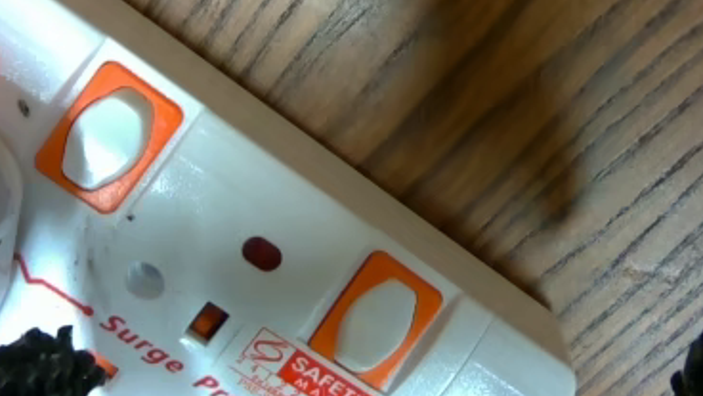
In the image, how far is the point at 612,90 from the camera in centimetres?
11.1

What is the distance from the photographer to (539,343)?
0.12m

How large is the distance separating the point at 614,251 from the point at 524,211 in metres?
0.02

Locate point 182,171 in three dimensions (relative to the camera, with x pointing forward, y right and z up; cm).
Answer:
(10.4, -2.8, 0.5)

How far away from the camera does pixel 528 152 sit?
11.8 centimetres

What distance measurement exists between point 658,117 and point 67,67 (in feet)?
0.34

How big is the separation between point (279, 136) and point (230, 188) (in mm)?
14

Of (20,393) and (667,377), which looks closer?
(20,393)

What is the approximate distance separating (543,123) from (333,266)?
48 mm

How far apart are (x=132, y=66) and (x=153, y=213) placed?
2.5cm

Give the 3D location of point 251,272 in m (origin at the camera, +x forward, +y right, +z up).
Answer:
(0.108, -0.017, -0.012)

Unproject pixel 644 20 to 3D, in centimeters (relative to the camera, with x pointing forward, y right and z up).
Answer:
(10.6, 5.3, 3.2)

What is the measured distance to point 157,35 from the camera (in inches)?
4.40

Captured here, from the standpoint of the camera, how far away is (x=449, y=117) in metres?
0.12

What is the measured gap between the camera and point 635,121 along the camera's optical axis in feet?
0.37

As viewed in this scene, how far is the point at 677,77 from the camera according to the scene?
10.9 centimetres

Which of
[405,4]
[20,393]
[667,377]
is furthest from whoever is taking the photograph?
[667,377]

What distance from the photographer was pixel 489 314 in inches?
4.43

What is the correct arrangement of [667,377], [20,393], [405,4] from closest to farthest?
[20,393] → [405,4] → [667,377]

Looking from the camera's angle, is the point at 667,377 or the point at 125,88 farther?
the point at 667,377

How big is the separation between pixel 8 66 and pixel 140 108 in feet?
0.07

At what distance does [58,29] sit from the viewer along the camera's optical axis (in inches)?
3.92

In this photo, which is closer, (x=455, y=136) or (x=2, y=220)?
(x=2, y=220)
